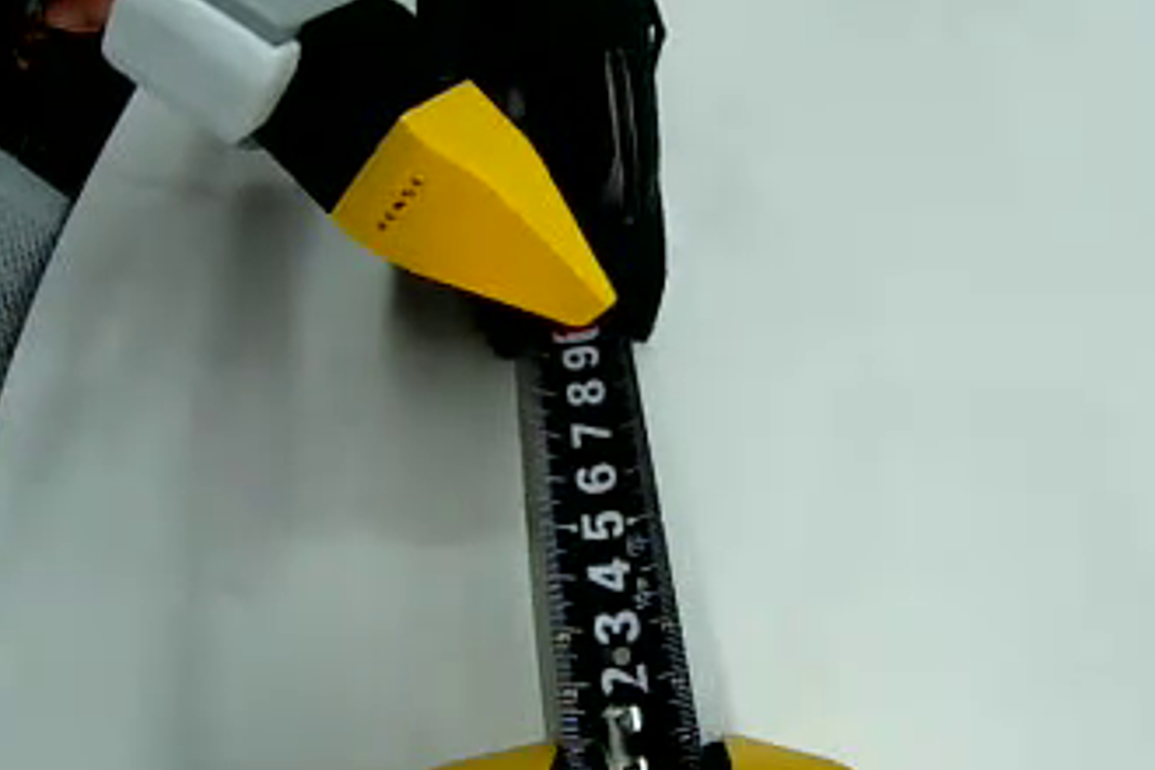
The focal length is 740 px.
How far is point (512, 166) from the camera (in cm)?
12.7
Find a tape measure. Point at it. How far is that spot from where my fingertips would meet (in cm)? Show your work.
Where the fingertips would meet: pixel (665, 713), depth ≈ 12.5 cm
Tape measure: pixel (614, 659), depth ≈ 11.1 cm
Forward = object depth − fingertip depth = 11.1 − 12.5 = -1.4 cm
Right of the fingertips ≈ -0.9 cm
Down from the fingertips ≈ -1.7 cm
Total distance = √(forward² + right² + down²) = √((-1.4)² + (-0.9)² + (-1.7)²) = 2.4 cm
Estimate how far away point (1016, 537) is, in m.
0.14
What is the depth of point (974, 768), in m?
0.12
